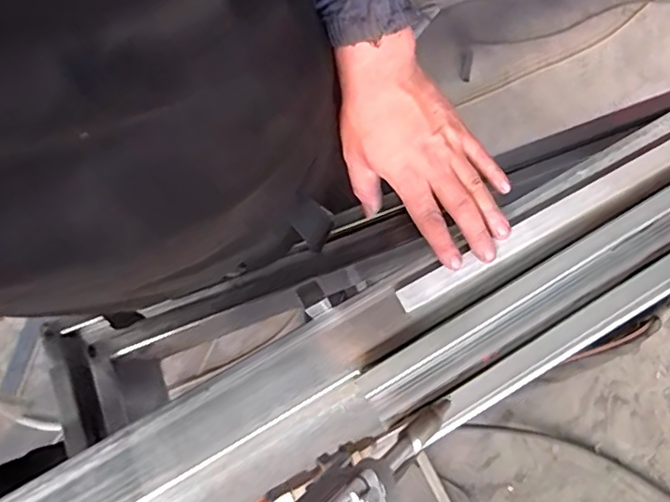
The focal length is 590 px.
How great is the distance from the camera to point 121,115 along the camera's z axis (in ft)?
0.924

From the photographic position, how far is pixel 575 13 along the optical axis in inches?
56.79

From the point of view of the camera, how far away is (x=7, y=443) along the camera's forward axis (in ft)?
4.798

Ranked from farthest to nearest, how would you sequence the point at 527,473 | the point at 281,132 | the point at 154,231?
the point at 527,473, the point at 281,132, the point at 154,231

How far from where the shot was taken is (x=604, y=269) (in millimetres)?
481

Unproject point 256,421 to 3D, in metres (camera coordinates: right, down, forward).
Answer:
(-0.058, 0.140, 0.513)

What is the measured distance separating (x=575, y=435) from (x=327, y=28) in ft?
3.643

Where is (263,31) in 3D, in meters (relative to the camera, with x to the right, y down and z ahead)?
(-0.033, -0.114, 0.318)

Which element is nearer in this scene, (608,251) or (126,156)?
(126,156)

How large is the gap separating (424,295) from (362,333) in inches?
2.53

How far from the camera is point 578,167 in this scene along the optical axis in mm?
513

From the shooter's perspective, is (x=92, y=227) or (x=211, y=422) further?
(x=211, y=422)

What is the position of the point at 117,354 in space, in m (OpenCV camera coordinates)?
(-0.197, 0.099, 0.628)

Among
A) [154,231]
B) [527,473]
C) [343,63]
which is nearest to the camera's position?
[154,231]

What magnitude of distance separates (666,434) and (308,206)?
110.6 cm

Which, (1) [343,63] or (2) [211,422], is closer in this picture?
(1) [343,63]

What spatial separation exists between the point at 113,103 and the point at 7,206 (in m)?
0.058

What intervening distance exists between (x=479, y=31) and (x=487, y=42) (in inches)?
1.70

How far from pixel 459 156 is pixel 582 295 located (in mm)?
163

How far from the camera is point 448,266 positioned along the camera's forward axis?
0.494 m

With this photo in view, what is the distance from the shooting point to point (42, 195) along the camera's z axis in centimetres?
27.9

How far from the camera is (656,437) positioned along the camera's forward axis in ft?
3.863

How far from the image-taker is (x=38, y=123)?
0.844 feet
